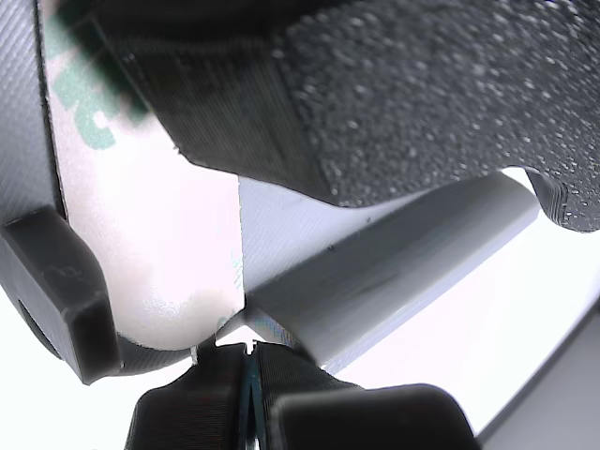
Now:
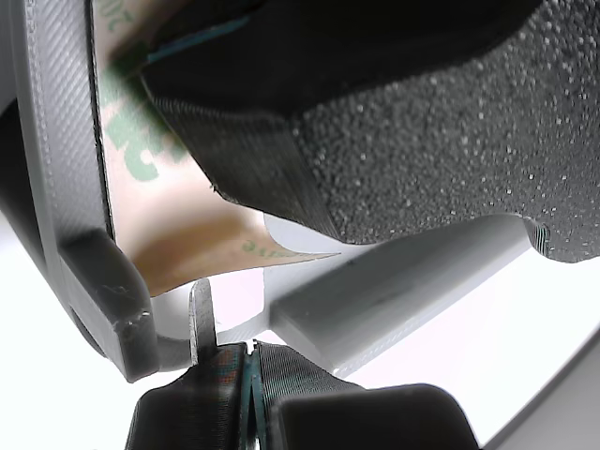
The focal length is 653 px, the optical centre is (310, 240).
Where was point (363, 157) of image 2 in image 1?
[360, 89]
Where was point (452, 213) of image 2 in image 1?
[462, 166]
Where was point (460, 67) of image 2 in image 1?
out of view
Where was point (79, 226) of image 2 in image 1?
[24, 203]
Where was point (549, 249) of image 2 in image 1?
[565, 215]
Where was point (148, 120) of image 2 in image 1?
[101, 76]
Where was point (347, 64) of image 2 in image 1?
out of view
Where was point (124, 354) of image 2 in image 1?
[76, 350]
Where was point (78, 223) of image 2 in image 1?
[23, 199]
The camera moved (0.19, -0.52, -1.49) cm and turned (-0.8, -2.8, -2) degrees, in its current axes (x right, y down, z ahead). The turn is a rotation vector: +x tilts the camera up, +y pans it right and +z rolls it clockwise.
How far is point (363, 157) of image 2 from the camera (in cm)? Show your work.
Match in image 1: (360, 89)
Lens distortion: small
With the camera's turn undone = (360, 89) rotated by (0.8, 2.8, 2) degrees = (398, 81)
Parallax in y = 81 − 157 = -76 px
Pixels from centre = 81 − 240 = -159 px
Depth = (focal length × move down − pixels from centre × move ahead) / parallax = (653 × (-0.52) − (-159) × (-1.49)) / (-76) = (-339.56 − 236.91) / (-76) = -576.47 / (-76) = 7.6 cm
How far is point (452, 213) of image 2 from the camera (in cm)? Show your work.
Match in image 1: (462, 166)
Lens distortion: too large to triangulate
Depth ≈ 8.5 cm
